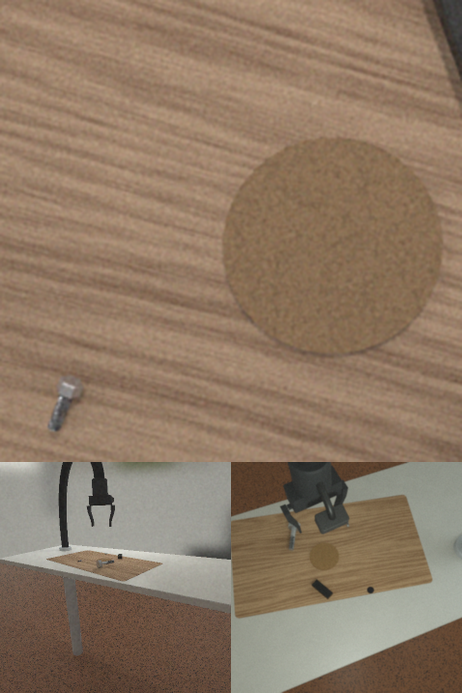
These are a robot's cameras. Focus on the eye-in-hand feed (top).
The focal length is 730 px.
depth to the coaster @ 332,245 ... 30.2 cm.
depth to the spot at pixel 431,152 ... 29.4 cm.
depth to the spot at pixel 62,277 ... 32.5 cm.
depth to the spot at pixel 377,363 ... 31.3 cm.
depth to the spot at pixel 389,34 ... 28.8 cm.
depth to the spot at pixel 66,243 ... 32.1 cm.
